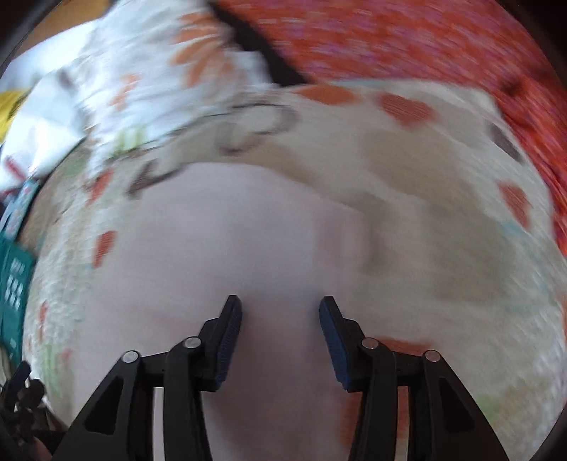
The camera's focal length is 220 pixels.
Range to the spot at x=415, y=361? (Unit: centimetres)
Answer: Approximately 6 cm.
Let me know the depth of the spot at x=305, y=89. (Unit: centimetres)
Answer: Approximately 29 cm.
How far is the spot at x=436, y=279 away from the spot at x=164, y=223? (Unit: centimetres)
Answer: Approximately 24 cm.
